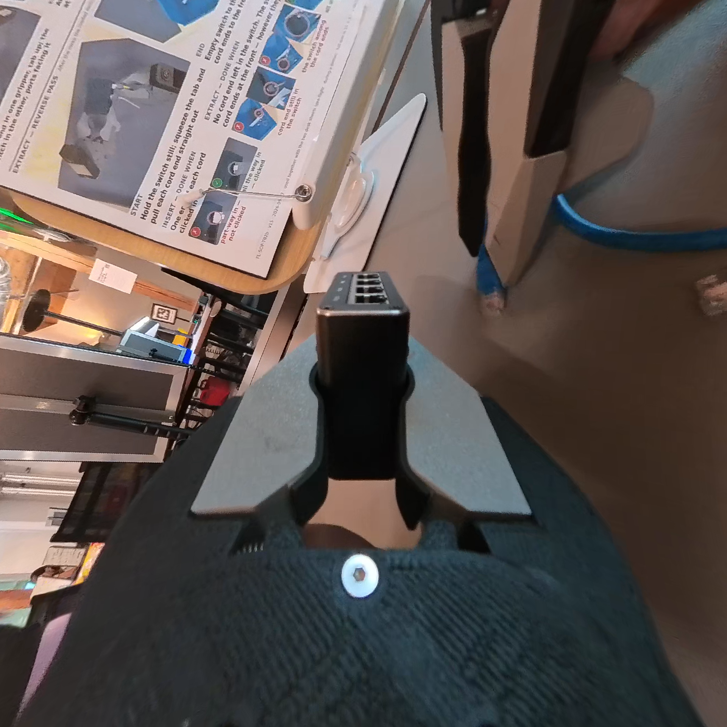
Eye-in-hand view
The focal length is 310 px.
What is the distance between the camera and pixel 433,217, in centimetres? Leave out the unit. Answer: 24.3
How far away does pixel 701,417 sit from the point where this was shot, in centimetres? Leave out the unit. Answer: 9.4
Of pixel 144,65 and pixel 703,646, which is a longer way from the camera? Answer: pixel 144,65
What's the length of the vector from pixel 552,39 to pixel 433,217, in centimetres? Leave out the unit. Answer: 16.4
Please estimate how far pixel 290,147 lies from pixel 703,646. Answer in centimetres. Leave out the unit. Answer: 31.4
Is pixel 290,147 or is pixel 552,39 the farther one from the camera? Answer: pixel 290,147
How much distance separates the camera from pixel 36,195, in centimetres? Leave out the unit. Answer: 22.0
